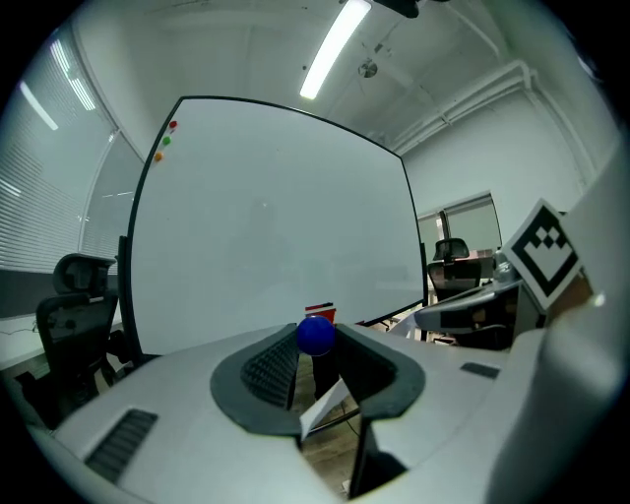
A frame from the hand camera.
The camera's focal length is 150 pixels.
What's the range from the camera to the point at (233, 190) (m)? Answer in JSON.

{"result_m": 0.369}

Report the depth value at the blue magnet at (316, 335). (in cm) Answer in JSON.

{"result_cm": 10.2}

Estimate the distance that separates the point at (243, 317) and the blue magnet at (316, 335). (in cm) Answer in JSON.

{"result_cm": 32.4}

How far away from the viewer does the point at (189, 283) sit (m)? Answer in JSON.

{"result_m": 0.298}

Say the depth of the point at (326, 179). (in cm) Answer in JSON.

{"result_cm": 50.6}

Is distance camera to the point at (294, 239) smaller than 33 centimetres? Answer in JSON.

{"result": false}

